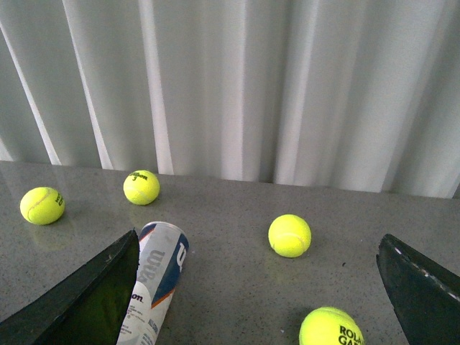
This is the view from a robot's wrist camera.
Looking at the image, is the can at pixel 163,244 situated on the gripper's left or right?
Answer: left
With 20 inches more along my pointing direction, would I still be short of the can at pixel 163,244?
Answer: no
